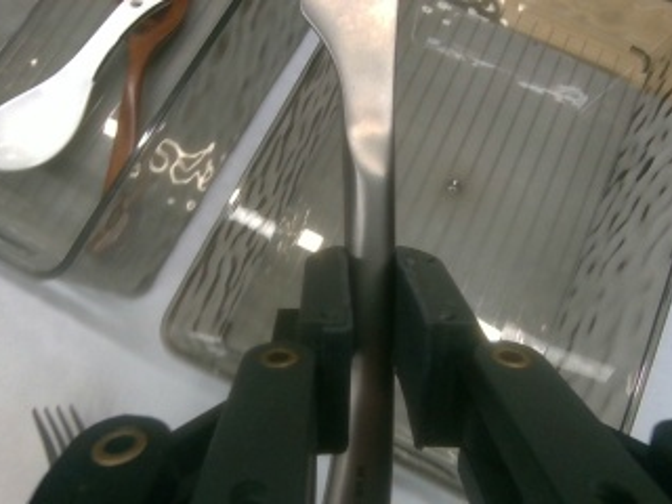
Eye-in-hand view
> Tell me the distance between the camera and the knife at column 368, row 116. Give it in mm.
roughly 87 mm
> Tell me the distance between the camera and point column 7, row 339. Give it in mm.
roughly 226 mm
> Tell me the distance between the camera and the ribbed bin walls at column 557, row 158. Give it in mm.
roughly 248 mm
> Tell me the distance between the camera and point column 534, row 217. Give it in mm.
roughly 240 mm
> Tell me the distance between the camera and point column 374, row 278. Give it in mm.
roughly 90 mm
> Tell me the distance between the camera and point column 647, row 238. Give it in mm.
roughly 184 mm
> How far back from the lens is point column 412, row 145 (mm)?
roughly 248 mm
